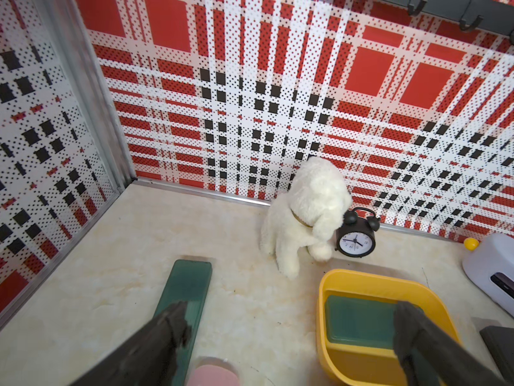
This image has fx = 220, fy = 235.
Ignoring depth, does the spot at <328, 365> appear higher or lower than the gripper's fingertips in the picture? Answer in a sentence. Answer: In the picture, the spot at <328, 365> appears lower than the gripper's fingertips.
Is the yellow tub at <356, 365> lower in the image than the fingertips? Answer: Yes.
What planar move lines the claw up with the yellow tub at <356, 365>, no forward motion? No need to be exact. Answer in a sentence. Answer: Slide 11 cm right and 31 cm down.
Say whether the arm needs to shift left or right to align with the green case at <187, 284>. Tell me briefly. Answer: Looks like left.
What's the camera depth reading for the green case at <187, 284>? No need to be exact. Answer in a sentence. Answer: It's 38 cm away.
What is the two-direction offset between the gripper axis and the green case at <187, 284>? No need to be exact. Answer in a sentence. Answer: Shift 18 cm left and 22 cm down.
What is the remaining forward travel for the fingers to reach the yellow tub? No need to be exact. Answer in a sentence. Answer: The yellow tub is 13 cm ahead.
